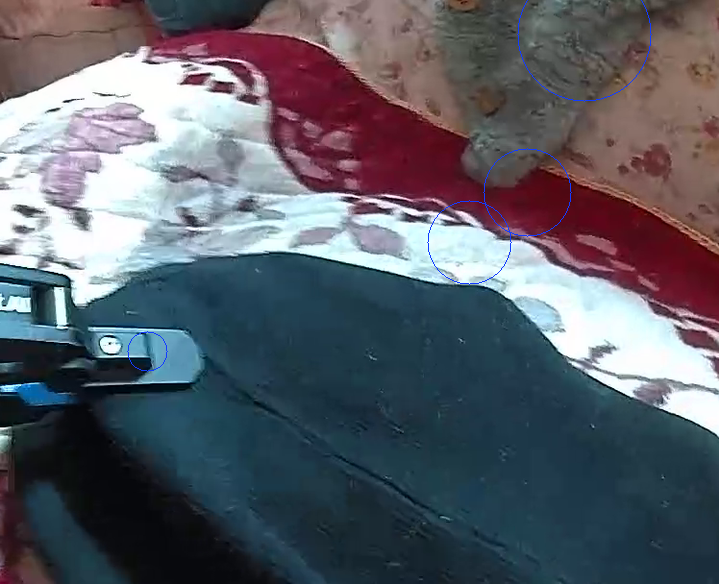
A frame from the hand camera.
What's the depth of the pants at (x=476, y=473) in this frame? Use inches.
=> 5.7 inches.
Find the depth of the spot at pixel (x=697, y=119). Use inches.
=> 14.7 inches.
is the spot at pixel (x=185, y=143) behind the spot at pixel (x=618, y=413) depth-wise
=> Yes.
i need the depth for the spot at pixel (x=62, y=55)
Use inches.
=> 50.7 inches.
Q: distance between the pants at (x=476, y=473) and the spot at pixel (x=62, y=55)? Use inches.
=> 60.3 inches.
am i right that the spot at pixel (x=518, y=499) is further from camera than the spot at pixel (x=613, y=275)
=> No.
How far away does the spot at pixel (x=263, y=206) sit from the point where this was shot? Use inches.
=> 19.2 inches.
